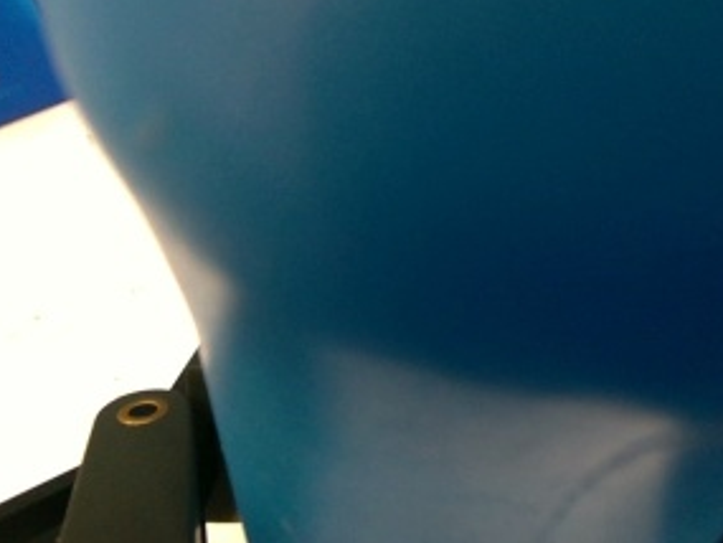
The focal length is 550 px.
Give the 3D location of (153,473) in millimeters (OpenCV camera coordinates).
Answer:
(-25, 24, 66)

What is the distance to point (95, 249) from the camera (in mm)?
268

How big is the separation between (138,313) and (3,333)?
5.8 cm

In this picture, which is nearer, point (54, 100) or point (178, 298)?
point (178, 298)

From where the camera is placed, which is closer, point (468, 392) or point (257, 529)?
point (468, 392)

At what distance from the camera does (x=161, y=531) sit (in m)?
0.058

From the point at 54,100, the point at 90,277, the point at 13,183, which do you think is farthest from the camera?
the point at 54,100

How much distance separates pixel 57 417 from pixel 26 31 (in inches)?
10.15

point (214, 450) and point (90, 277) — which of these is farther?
point (90, 277)

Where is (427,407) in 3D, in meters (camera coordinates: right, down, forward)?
(0.007, 0.015, 0.059)

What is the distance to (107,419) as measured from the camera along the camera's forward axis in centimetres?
7.5

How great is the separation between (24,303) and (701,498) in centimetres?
26.6

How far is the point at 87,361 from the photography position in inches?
8.73

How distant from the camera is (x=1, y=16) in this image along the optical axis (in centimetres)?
32.7

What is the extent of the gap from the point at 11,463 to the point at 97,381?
38 mm

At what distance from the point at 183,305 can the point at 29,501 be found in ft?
0.561

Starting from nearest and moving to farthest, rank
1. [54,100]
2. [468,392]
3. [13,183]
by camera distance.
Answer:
1. [468,392]
2. [13,183]
3. [54,100]

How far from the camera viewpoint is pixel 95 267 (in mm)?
259

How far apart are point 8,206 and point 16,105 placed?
0.098m

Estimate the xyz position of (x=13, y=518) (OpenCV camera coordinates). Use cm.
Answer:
(-4.3, 3.1, 6.8)

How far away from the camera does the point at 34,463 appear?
0.631 ft

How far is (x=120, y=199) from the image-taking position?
11.55 inches

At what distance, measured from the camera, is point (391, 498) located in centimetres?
6.7
